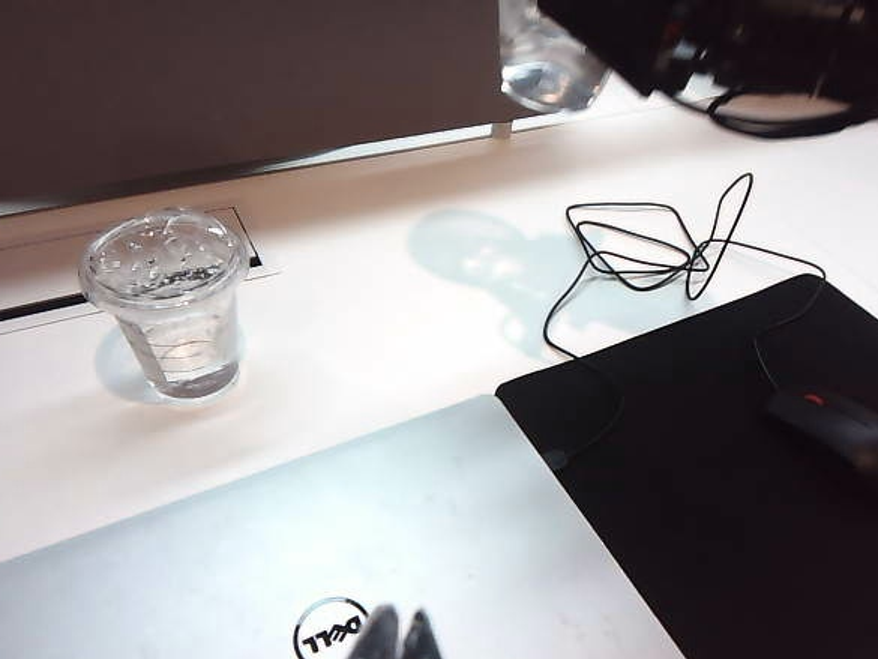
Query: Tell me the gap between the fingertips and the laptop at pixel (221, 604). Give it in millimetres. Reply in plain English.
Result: Measured from the fingertips, the laptop at pixel (221, 604) is 309 mm away.
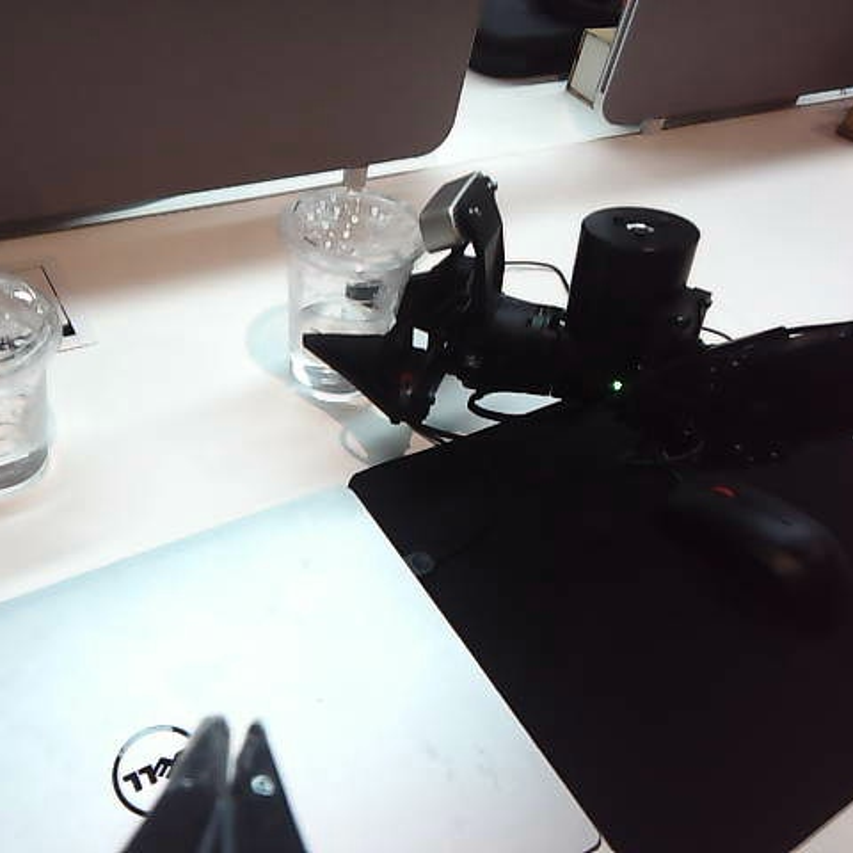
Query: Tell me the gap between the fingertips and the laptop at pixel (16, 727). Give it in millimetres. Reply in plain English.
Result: Measured from the fingertips, the laptop at pixel (16, 727) is 316 mm away.
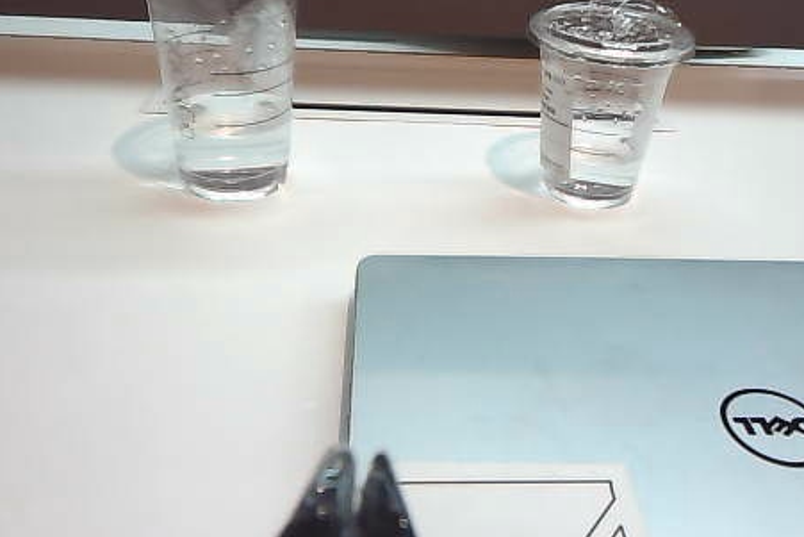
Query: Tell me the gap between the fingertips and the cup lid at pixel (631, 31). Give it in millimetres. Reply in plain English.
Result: Measured from the fingertips, the cup lid at pixel (631, 31) is 409 mm away.
